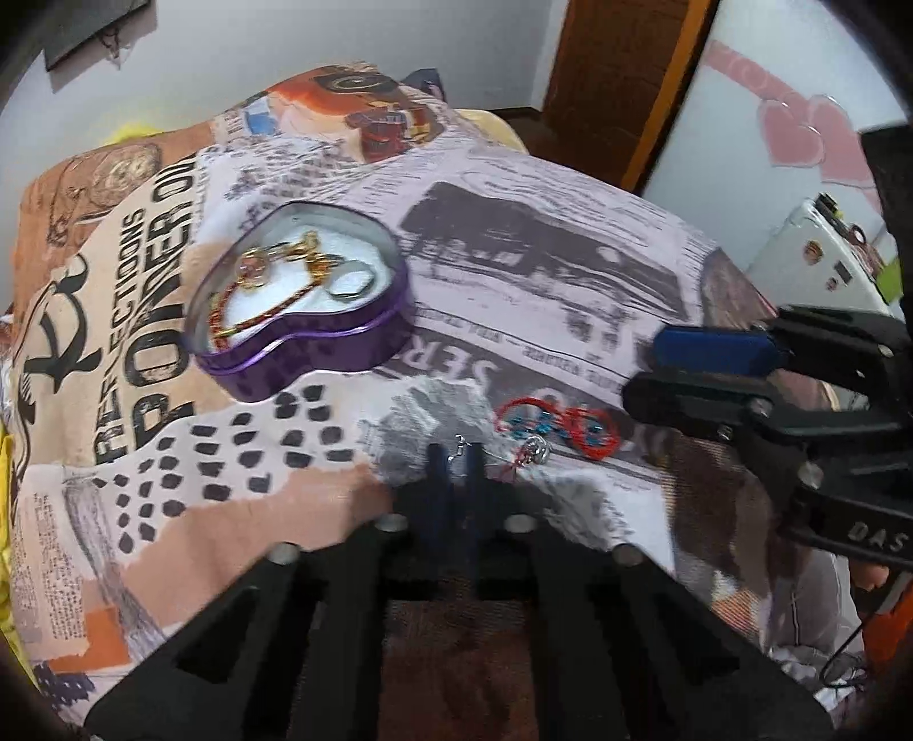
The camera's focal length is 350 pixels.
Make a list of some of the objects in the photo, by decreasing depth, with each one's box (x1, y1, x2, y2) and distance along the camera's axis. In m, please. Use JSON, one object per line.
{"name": "gold charm", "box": [237, 247, 270, 291], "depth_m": 0.143}
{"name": "red gold bracelet", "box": [208, 231, 338, 351], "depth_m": 0.143}
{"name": "silver ring", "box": [323, 260, 377, 303], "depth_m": 0.140}
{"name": "purple heart-shaped tin", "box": [184, 201, 415, 402], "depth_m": 0.122}

